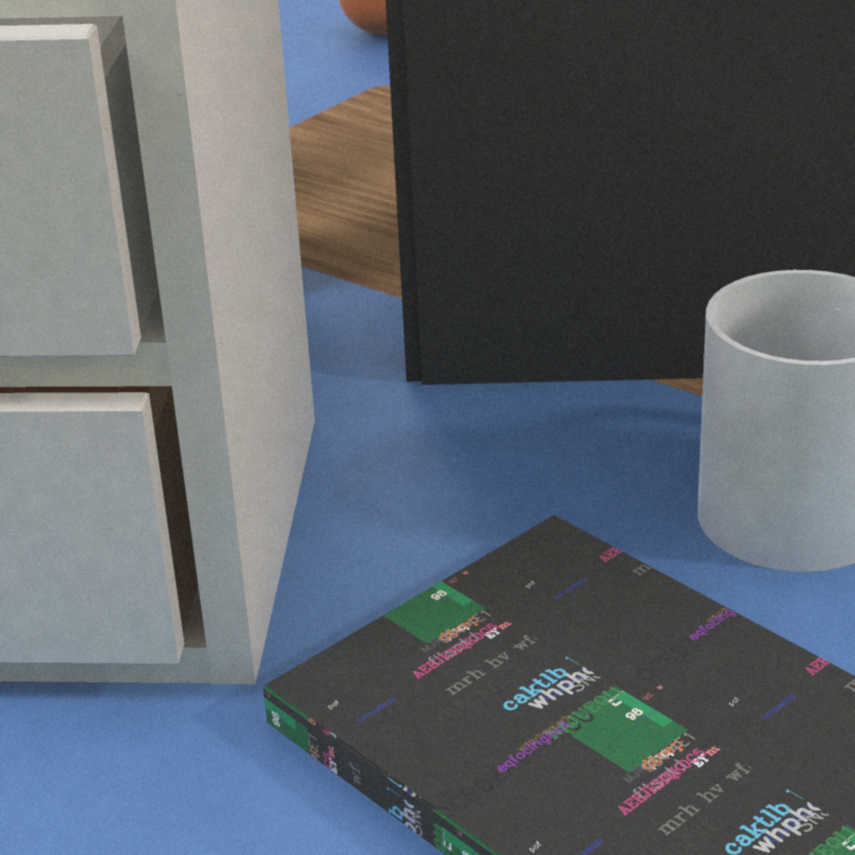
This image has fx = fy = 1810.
Operator: The surface at (217, 489) — depth in millimetres? Return JSON.
Robot: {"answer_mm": 652}
Operator: If I'm looking through this camera, how far away is the surface at (139, 597) in millimetres? Return JSON.
Robot: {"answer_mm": 665}
Operator: How far off is the surface at (363, 341) from whoever took this picture in millimetres? Return JSON.
Robot: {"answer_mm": 930}
Operator: Say which is nearer to the lens: the surface at (580, 340) or the surface at (439, 742). Return JSON.
Robot: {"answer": "surface at (439, 742)"}
Operator: the depth at the surface at (745, 390) in millimetres? Return JSON.
Robot: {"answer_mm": 714}
